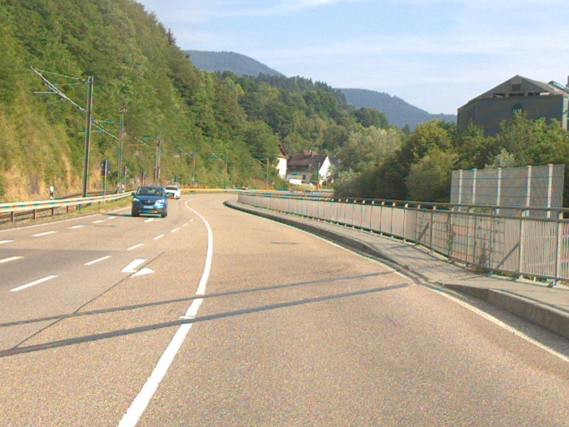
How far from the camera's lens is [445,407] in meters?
7.90

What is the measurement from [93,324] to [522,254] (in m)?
9.92

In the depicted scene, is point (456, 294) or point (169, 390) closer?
point (169, 390)

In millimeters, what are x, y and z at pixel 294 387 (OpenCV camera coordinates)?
(86, 1357, 8780)

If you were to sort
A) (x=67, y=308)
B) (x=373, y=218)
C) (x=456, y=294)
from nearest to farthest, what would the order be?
(x=67, y=308) < (x=456, y=294) < (x=373, y=218)

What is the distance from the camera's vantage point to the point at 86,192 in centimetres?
6414

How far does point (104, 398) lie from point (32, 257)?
51.6 feet

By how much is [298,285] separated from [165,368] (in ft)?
26.5

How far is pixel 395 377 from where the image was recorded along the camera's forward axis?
9277mm

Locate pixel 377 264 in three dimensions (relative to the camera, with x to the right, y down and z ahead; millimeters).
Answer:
(2019, 1049, 23046)

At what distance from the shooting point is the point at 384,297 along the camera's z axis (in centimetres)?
1592

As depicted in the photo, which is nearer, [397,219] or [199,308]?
[199,308]

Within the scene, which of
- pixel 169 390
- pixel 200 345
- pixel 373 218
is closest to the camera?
pixel 169 390

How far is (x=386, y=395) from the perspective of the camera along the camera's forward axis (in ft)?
27.8

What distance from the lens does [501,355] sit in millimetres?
10488

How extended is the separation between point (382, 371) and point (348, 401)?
4.47 feet

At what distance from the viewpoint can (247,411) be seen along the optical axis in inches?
309

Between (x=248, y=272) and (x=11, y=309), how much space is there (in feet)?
22.6

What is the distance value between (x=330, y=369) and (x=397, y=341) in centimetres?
195

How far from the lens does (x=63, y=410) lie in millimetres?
7816

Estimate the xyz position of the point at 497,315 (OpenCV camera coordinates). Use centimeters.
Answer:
(277, 127, 1383)

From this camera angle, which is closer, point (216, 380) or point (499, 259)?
point (216, 380)

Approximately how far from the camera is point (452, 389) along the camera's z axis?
8649 mm
